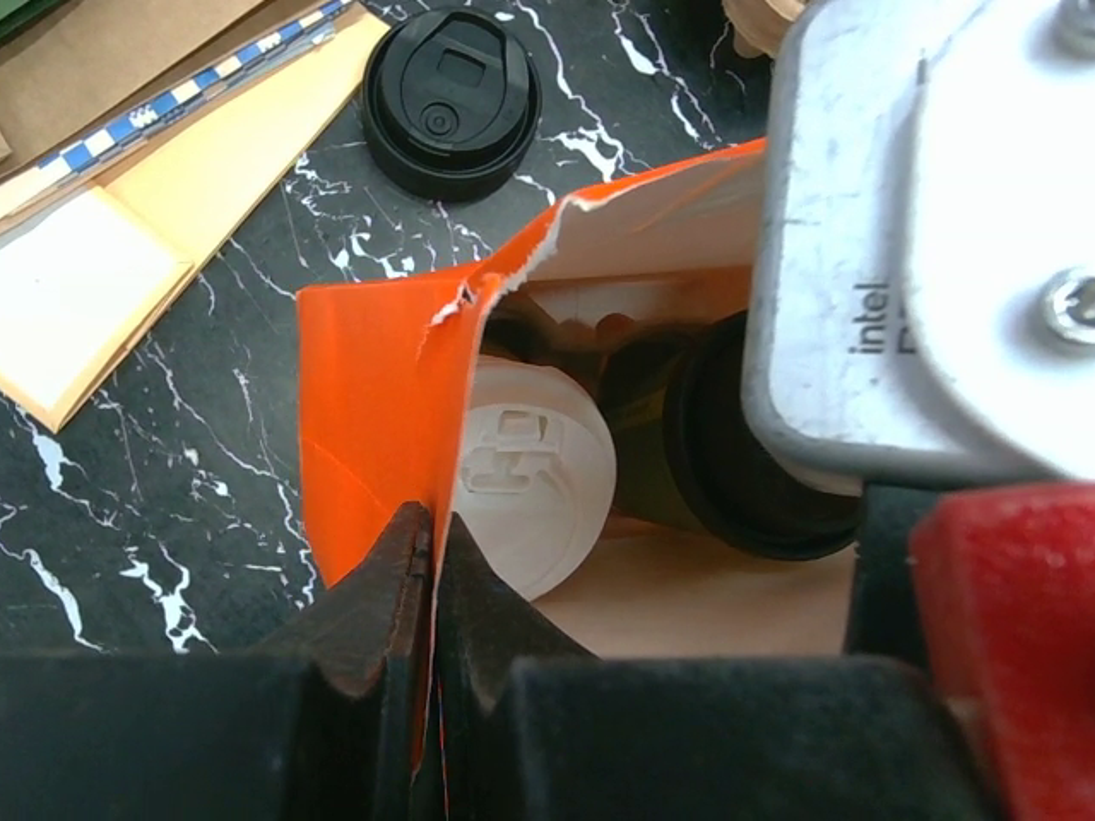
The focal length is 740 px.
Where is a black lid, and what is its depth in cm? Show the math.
Location: (449, 86)
Opposite edges: (363, 104), (539, 104)
Size in pixels = 539 - 363 = 176 px
Actual size ≈ 8.6 cm
Depth = focal length · actual size / size in pixels = 740 · 8.6 / 176 = 36.2 cm
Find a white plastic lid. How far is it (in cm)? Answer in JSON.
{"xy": [539, 462], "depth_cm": 19.8}
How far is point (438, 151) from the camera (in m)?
0.348
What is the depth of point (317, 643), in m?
0.076
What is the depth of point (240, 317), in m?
0.375
